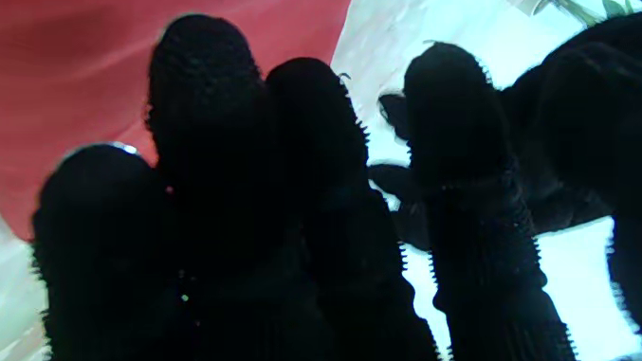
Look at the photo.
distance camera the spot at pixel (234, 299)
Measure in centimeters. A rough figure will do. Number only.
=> 9
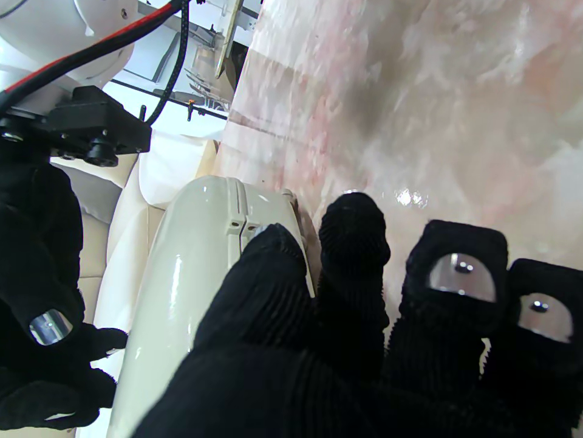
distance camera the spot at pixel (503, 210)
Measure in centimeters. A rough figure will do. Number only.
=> 12
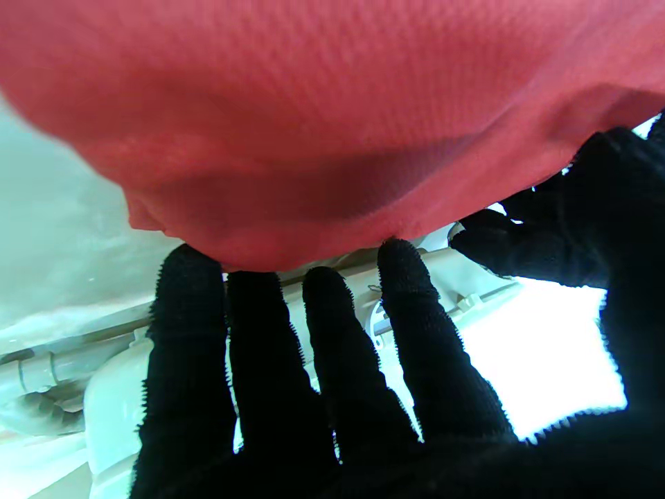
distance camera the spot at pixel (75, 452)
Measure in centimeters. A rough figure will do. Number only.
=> 38
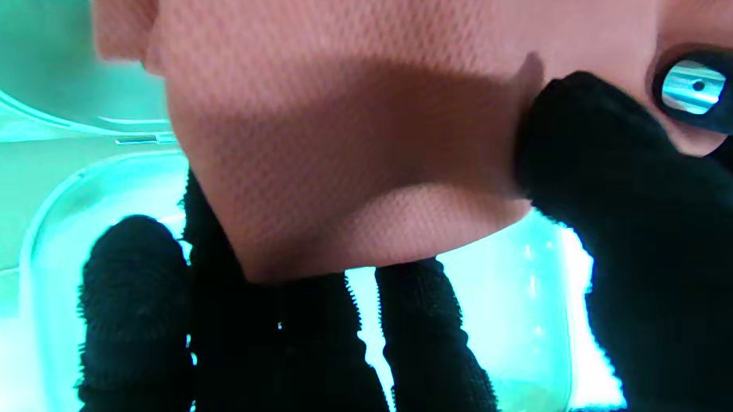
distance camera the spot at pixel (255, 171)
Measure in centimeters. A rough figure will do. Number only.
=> 7
